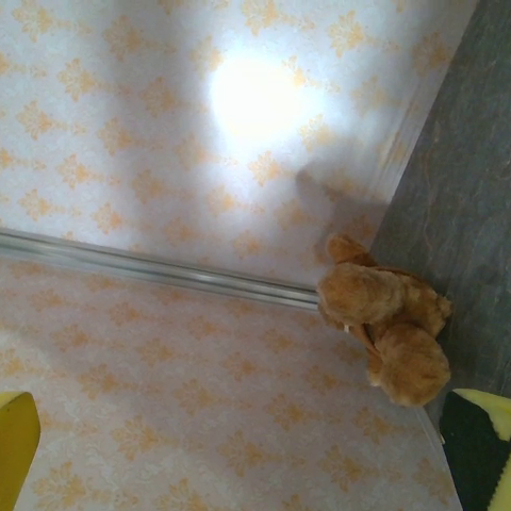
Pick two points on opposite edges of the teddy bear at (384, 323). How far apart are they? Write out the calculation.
Real size ≈ 15.3 cm
Edge pixels: (322, 277), (449, 372)
Size in the image = √((449 - 322)² + (372 - 277)²) = 159 px
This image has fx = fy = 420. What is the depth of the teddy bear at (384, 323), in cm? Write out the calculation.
Depth = focal length · real size / size in the image = 420 · 15.3 / 159 = 40.4 cm
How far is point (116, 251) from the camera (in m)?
0.750
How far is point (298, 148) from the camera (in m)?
0.665
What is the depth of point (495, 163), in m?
0.466
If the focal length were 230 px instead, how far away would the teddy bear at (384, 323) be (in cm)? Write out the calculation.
Depth = focal length · real size / size in the image = 230 · 15.3 / 159 = 22.1 cm
